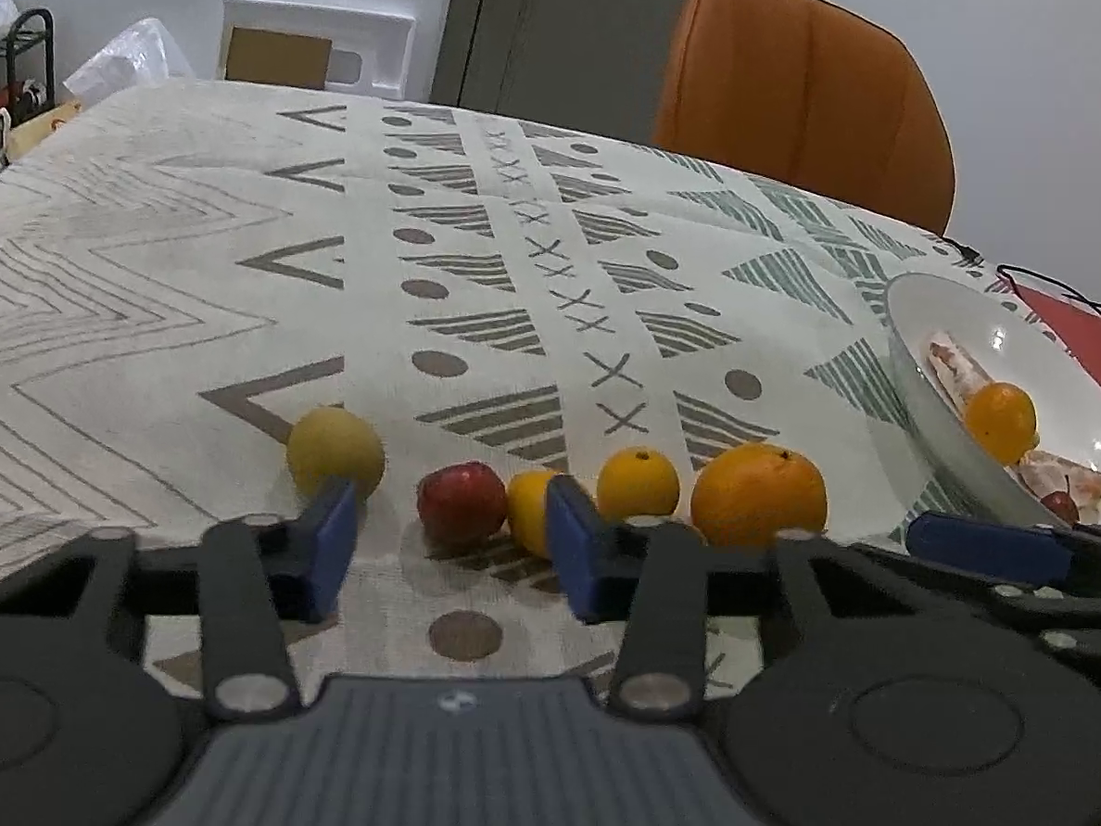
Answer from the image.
Coming at the yellow fruit located at x=752, y=492 from the same side as the yellow-green fruit located at x=330, y=442: is that the left or right in the camera image? Format: JSON
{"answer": "left"}
If you cropped inward from the left edge of this photo, which would be cut off first, the red fruit located at x=459, y=501 or the yellow fruit located at x=752, y=492? Format: JSON
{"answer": "the red fruit"}
Is it true that the yellow-green fruit located at x=330, y=442 is anywhere but the left half of the image? Format: JSON
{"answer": "no"}
